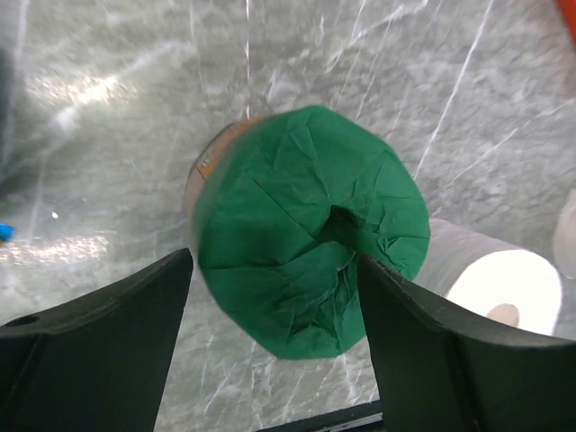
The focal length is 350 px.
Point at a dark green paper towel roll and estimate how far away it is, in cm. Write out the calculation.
Position in the image: (306, 234)
Endpoints: (224, 313), (374, 136)
Apparent size = √((374 − 224)² + (313 − 136)²) = 232 px
Real size ≈ 10.2 cm
Depth = focal length × real size ÷ apparent size = 350 × 10.2 ÷ 232 = 15.4 cm
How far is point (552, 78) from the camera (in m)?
0.326
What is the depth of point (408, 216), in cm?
17.1
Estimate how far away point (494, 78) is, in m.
0.305
